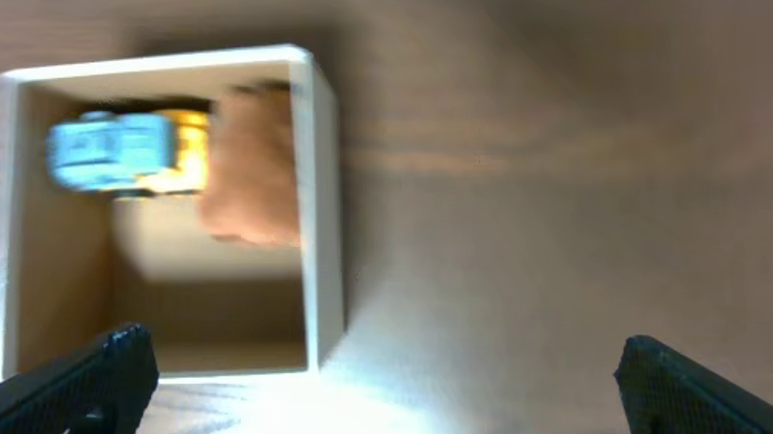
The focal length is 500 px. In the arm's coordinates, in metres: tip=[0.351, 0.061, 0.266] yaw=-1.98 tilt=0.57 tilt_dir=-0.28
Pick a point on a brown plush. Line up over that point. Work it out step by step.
Brown plush: pixel (246, 203)
Where the gripper would land: (414, 286)
Offset right in the picture ≈ -0.101 m
Offset up in the picture ≈ 0.053 m
Picture right, in the arm's axes = (cos(yaw), sin(yaw)) = (cos(-1.98), sin(-1.98)) = (-0.398, -0.917)
Picture up, in the arm's axes = (-sin(yaw), cos(yaw)) = (0.917, -0.398)
Move = offset right · picture right + offset up · picture up = -0.101 · (-0.398, -0.917) + 0.053 · (0.917, -0.398) = (0.089, 0.072) m
New position = tip + move = (0.351, 0.061) + (0.089, 0.072) = (0.440, 0.133) m
Distance to move = √(0.089² + 0.072²) = 0.114 m
Lined up before the move (within 0.02 m)? 0.114 ≥ 0.02, so no
